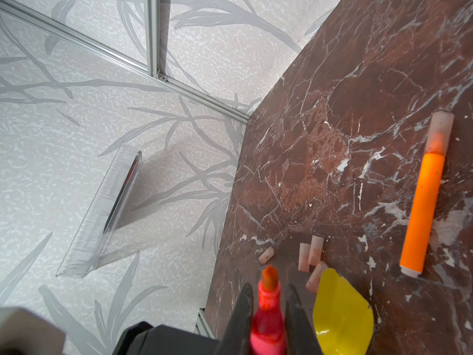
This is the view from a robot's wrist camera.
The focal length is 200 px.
Is the statement 'the capped orange pen near (424,209) is to the right of the gripper, as the camera sees it' true or false?
A: false B: true
B
After a 180-degree roll of the camera about its lens axis, is the yellow shovel near (343,307) pictured to the left or right of the capped orange pen near (424,209)?
A: left B: right
B
If the robot shifts sideways to the camera's left, does it go away from or toward the yellow shovel near (343,307)?
A: away from B: toward
A
